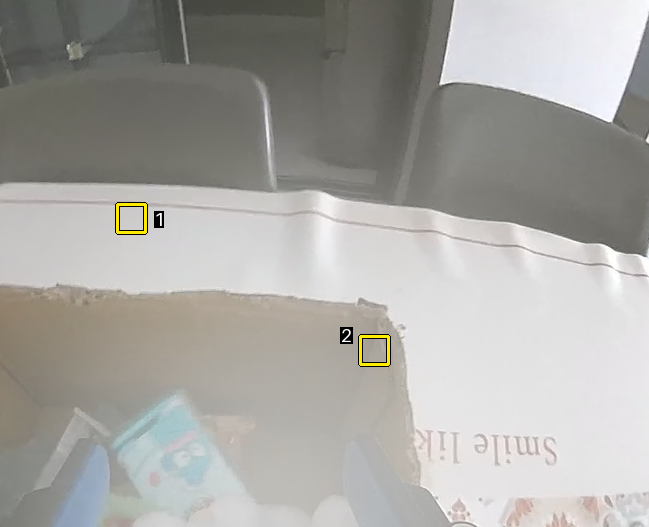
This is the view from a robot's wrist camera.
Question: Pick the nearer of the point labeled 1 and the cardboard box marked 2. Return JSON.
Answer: {"answer": "cardboard box marked 2"}

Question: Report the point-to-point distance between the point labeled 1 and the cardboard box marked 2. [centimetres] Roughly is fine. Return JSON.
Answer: {"answer_cm": 33}

